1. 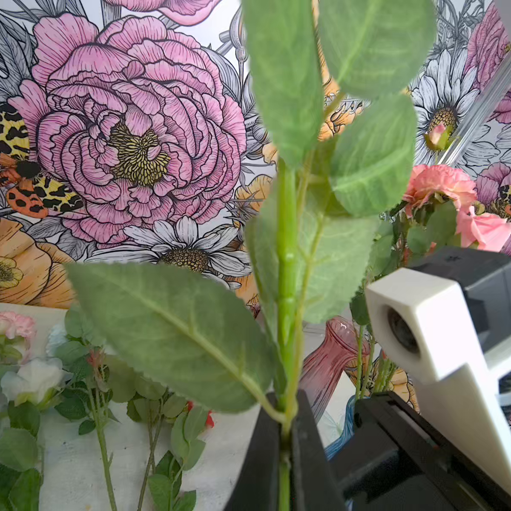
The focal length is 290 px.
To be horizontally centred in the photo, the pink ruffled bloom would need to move right.
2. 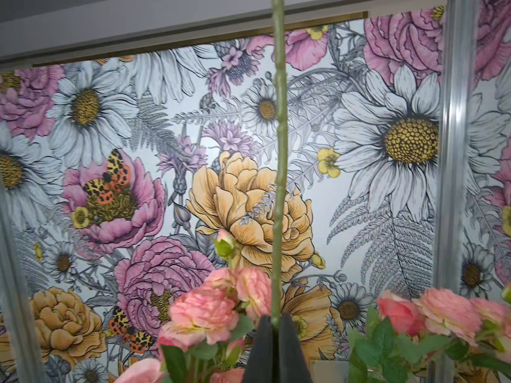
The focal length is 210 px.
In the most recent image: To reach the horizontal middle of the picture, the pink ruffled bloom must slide right.
